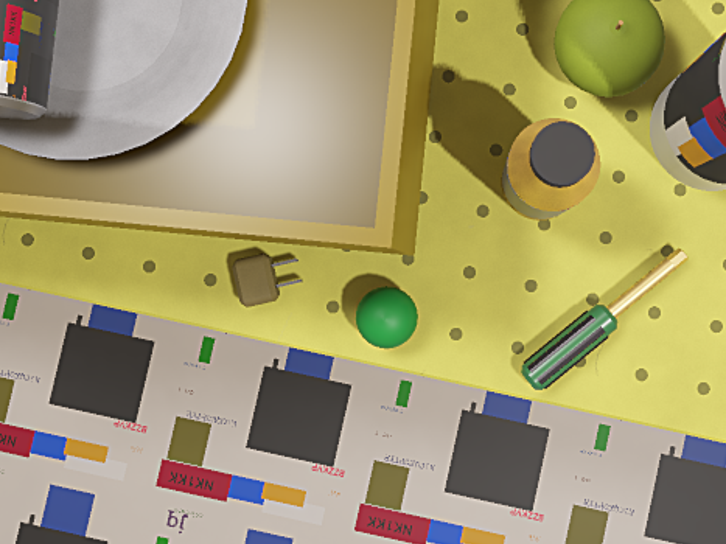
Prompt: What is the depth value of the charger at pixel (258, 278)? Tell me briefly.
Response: Measured from the camera, the charger at pixel (258, 278) is 539mm away.

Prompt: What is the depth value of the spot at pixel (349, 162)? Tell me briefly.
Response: Measured from the camera, the spot at pixel (349, 162) is 546mm away.

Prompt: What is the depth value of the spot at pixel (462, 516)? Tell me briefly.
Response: Measured from the camera, the spot at pixel (462, 516) is 1227mm away.

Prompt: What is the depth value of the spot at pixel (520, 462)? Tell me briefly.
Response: Measured from the camera, the spot at pixel (520, 462) is 1218mm away.

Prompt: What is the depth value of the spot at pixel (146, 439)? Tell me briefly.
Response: Measured from the camera, the spot at pixel (146, 439) is 1277mm away.

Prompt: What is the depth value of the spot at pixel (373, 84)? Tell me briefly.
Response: Measured from the camera, the spot at pixel (373, 84) is 545mm away.

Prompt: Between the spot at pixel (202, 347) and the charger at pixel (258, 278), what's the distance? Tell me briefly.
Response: The estimated distance from the charger at pixel (258, 278) to the spot at pixel (202, 347) is 753mm.

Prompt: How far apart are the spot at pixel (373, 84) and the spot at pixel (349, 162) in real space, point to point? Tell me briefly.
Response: The distance separating the spot at pixel (373, 84) and the spot at pixel (349, 162) is roughly 50mm.

